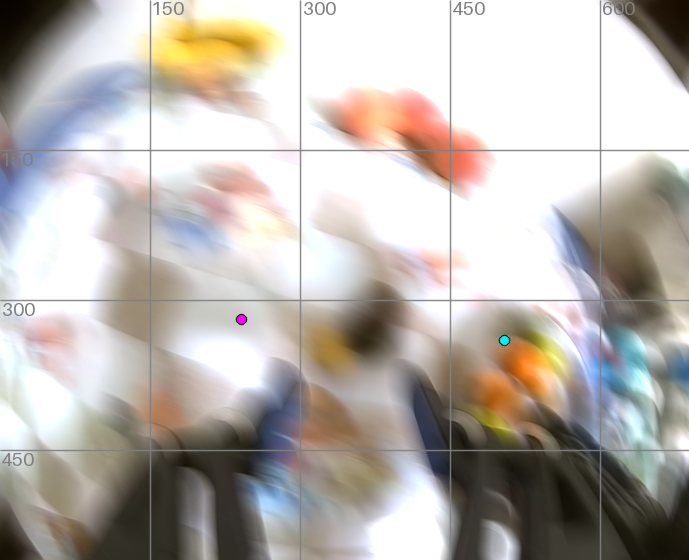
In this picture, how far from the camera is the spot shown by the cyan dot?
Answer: About 0.231 m.
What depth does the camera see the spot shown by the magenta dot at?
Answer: About 0.168 m.
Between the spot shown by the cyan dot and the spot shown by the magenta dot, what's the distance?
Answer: About 0.238 m.
